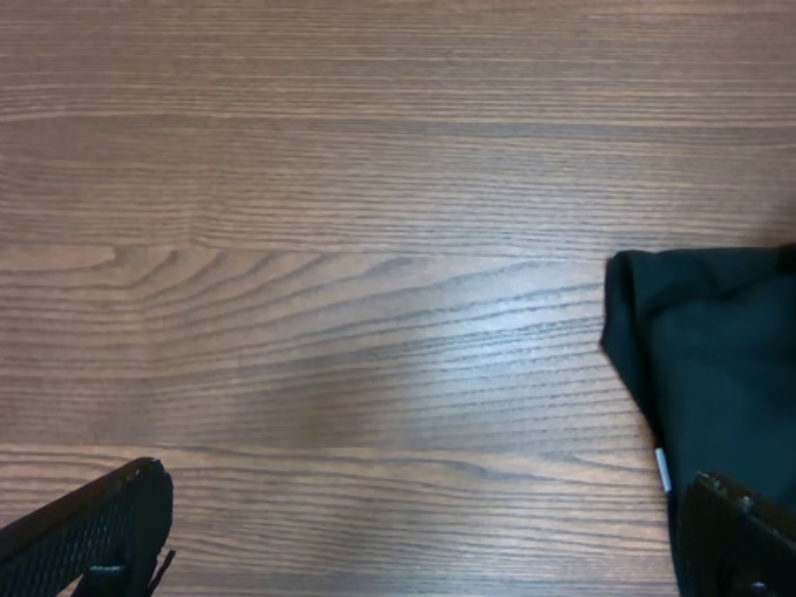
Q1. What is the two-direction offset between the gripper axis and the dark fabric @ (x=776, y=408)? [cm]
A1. right by 20.4 cm; down by 12.3 cm

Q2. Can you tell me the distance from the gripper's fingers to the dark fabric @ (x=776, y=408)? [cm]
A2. 30.1 cm

